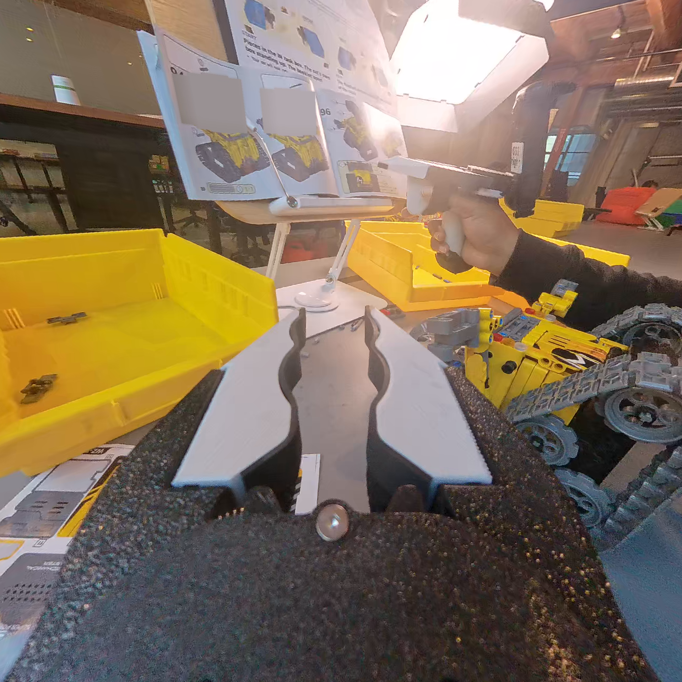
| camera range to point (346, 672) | 3.7 cm |
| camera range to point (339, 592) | 4.4 cm |
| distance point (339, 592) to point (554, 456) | 19.6 cm |
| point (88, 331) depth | 35.0 cm |
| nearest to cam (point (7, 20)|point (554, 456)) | point (554, 456) |
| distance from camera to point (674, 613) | 15.8 cm |
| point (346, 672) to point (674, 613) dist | 24.4 cm |
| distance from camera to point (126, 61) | 302.8 cm |
